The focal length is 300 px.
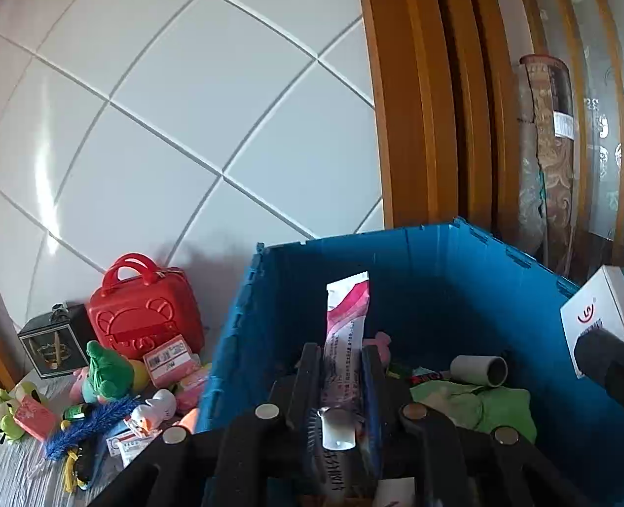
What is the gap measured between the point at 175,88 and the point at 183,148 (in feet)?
0.57

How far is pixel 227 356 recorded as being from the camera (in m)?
0.26

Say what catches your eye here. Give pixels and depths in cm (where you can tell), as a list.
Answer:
- open blue crate (441, 258): 58.4 cm
- white roll (479, 369): 38.0 cm
- red toy case (146, 308): 64.7 cm
- grey table (7, 485)
- green cloth (487, 405): 31.3 cm
- dark gift box (52, 341)

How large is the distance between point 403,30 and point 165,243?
86.6 cm

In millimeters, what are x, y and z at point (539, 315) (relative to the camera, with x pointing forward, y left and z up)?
(326, -312, -82)

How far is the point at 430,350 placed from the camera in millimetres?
598

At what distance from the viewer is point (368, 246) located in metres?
0.58

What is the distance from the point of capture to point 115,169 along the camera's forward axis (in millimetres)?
664

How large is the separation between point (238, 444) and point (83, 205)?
88.8 cm

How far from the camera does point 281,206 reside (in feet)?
2.71

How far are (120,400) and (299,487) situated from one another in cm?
47.1

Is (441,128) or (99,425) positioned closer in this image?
(99,425)

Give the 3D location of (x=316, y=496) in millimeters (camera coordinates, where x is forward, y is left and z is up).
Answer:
(260, 1, -271)

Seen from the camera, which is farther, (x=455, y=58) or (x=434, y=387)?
(x=455, y=58)

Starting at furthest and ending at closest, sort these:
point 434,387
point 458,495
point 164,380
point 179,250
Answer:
point 179,250 > point 164,380 > point 434,387 > point 458,495

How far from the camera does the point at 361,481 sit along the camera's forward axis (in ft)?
0.85

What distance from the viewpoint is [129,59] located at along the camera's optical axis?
565 mm

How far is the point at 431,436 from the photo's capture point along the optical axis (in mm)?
59
